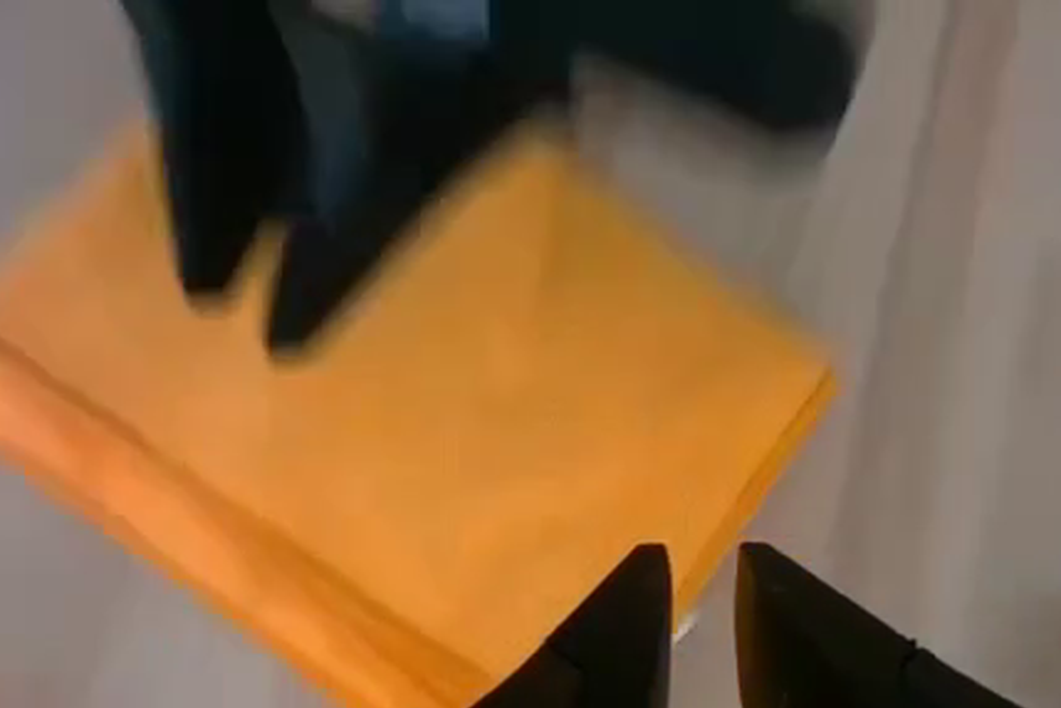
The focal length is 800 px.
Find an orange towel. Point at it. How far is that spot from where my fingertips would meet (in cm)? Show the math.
Where the fingertips would meet: pixel (699, 593), depth ≈ 11.0 cm
Orange towel: pixel (550, 407), depth ≈ 23.0 cm
Forward = object depth - fingertip depth = 23.0 - 11.0 = 12.0 cm
Right of the fingertips ≈ -3.2 cm
Down from the fingertips ≈ -3.2 cm
Distance = √(forward² + right² + down²) = √(12.0² + (-3.2)² + (-3.2)²) = 12.8 cm
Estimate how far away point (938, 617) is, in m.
0.238
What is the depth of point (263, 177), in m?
0.176
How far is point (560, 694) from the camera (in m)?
0.066
